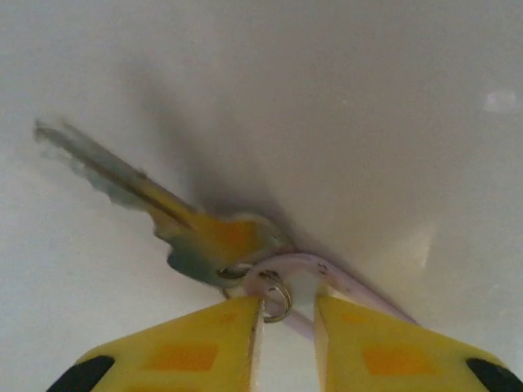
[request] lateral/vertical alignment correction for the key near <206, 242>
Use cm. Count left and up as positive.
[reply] [1.7, 2.1]
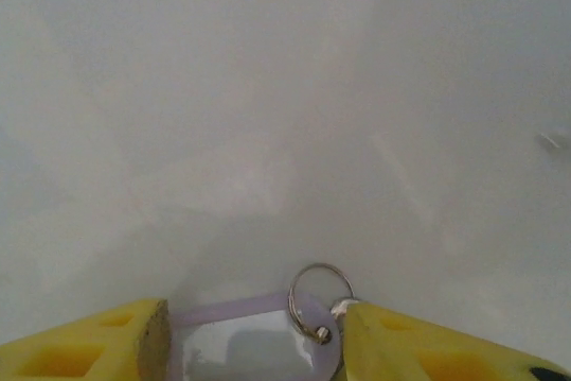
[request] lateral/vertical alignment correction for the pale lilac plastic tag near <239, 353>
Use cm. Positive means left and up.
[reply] [0.4, -0.9]
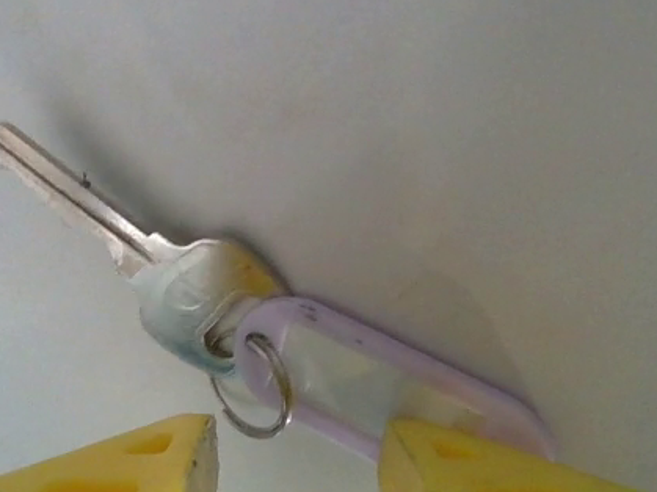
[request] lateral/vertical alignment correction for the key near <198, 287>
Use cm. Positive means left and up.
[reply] [1.6, 2.2]
